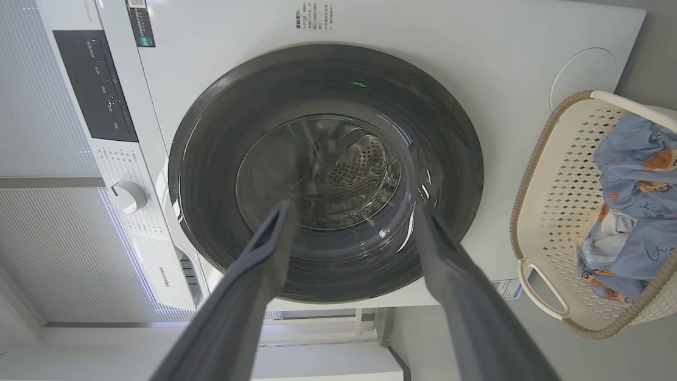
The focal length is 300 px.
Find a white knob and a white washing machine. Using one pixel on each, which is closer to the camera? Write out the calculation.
White knob: at (131, 195), depth ≈ 44.0 cm
White washing machine: at (336, 98), depth ≈ 36.6 cm
Depths: 36.6 < 44.0
Closer: white washing machine
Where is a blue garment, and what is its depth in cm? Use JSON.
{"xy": [645, 159], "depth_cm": 32.6}
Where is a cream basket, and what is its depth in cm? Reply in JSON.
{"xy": [558, 199], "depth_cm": 46.8}
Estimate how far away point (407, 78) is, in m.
0.35
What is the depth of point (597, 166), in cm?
39.8
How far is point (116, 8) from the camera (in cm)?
32.8
